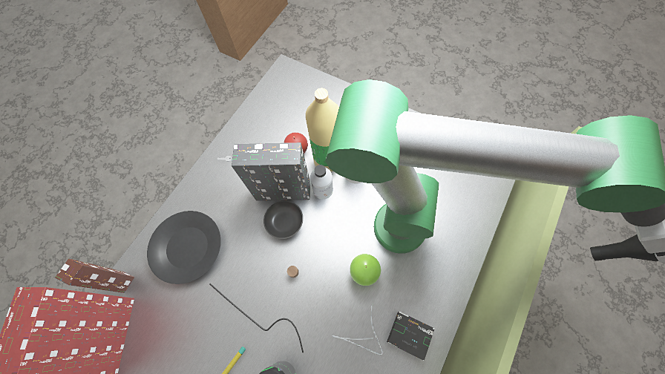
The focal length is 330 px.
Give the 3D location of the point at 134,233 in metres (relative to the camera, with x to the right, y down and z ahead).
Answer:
(-1.100, 0.258, 1.840)

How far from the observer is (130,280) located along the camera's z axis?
34.81 inches

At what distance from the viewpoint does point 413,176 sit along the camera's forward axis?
59.8 cm

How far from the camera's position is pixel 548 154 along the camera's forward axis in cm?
48.7

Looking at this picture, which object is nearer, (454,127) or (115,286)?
(454,127)

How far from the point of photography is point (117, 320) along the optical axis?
0.81 metres

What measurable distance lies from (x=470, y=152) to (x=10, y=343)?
0.84 metres

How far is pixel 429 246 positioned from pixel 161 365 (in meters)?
0.74

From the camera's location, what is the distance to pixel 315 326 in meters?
0.83

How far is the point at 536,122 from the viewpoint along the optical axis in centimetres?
202.3

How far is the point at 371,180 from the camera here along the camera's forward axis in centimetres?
52.9

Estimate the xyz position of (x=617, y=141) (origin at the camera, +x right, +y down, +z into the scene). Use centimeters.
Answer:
(43.2, -6.9, 50.2)

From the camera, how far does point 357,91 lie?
1.608 feet

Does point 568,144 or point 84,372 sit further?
point 84,372

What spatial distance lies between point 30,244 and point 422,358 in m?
2.17

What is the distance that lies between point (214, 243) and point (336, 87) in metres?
0.63

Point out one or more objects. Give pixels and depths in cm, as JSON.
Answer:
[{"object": "box", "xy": [272, 171], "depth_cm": 78.1}, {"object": "bowl", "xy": [283, 220], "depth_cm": 93.8}]

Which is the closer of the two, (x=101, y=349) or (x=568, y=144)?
(x=568, y=144)
